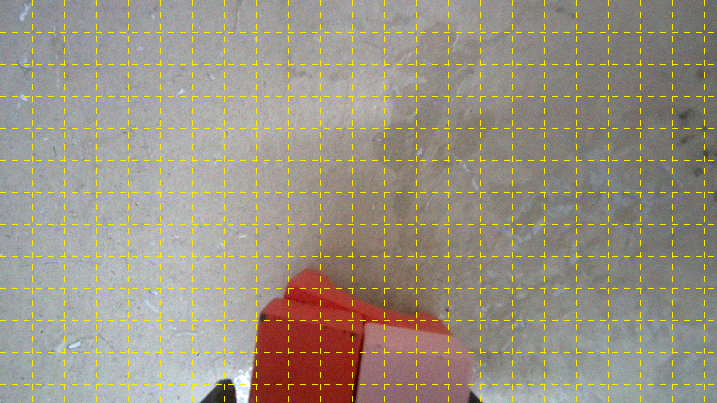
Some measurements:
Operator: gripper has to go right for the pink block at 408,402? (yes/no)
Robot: Yes.
